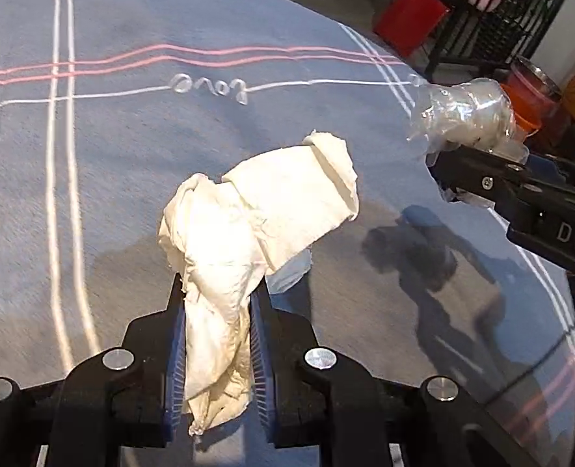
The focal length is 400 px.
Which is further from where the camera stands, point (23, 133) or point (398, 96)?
point (398, 96)

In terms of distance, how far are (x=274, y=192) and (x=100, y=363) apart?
0.237 ft

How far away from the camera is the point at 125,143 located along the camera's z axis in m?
0.223

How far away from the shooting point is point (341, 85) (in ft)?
1.108

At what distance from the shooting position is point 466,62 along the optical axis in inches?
64.14

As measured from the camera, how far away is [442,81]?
1.625 m

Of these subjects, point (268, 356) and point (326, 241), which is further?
point (326, 241)

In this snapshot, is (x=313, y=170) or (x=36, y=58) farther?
(x=36, y=58)

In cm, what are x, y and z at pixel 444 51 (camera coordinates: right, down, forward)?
(70.2, -74.3, 148.8)

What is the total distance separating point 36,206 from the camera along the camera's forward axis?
178 millimetres

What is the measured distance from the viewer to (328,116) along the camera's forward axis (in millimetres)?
304

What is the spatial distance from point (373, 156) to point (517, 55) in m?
2.162

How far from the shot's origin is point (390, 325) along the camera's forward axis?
0.210 meters

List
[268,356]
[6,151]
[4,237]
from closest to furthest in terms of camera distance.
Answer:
[268,356] < [4,237] < [6,151]

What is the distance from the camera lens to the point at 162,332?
86mm

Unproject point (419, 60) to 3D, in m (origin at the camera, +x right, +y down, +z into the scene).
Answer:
(0.612, -0.734, 1.583)

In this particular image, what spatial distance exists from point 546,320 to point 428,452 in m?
0.250

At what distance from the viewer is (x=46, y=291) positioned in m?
0.158

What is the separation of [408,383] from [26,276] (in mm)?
196

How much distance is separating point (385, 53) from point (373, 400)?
0.416 meters

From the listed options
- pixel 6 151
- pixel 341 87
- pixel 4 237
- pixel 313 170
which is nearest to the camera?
pixel 313 170

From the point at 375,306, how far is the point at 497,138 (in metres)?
0.108

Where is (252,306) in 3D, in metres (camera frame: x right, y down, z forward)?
(-0.009, 0.019, 0.105)
